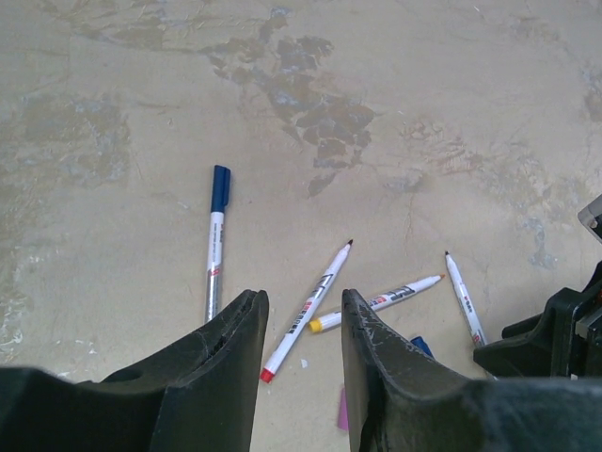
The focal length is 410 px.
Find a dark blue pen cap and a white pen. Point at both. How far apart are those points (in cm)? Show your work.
Dark blue pen cap: pixel (222, 174), depth ≈ 32.9 cm
White pen: pixel (330, 275), depth ≈ 33.3 cm
Offset in the image plane ≈ 12.0 cm
Depth offset = 33.3 - 32.9 = 0.4 cm
Straight-line distance = sqrt(offset in the image plane^2 + depth offset^2) = sqrt(12.0^2 + 0.4^2) = 12.0 cm
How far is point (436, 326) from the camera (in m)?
0.357
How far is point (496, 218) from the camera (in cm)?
41.1
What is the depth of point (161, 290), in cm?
29.9
